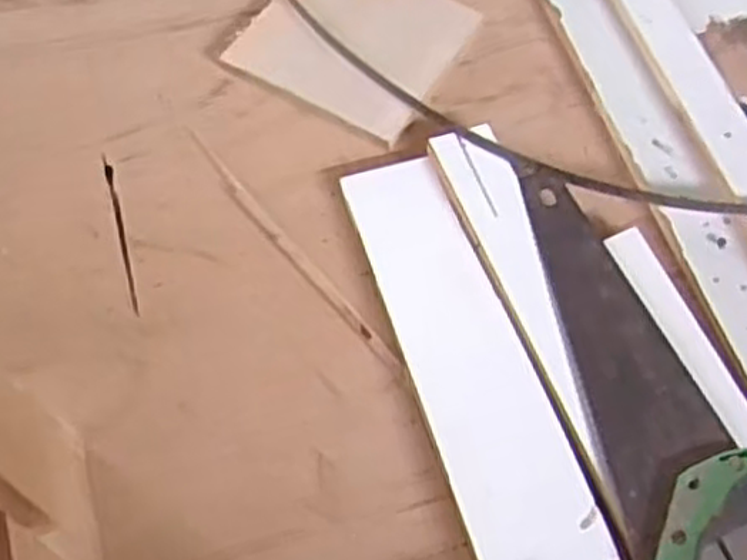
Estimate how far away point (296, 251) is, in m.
0.879
